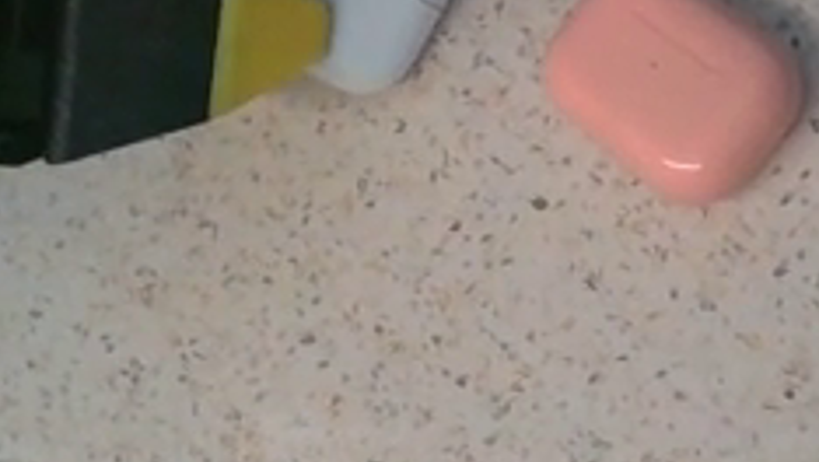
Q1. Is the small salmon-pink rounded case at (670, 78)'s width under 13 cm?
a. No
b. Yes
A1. b

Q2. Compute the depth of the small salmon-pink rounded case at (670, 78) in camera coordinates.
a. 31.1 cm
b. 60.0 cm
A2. a

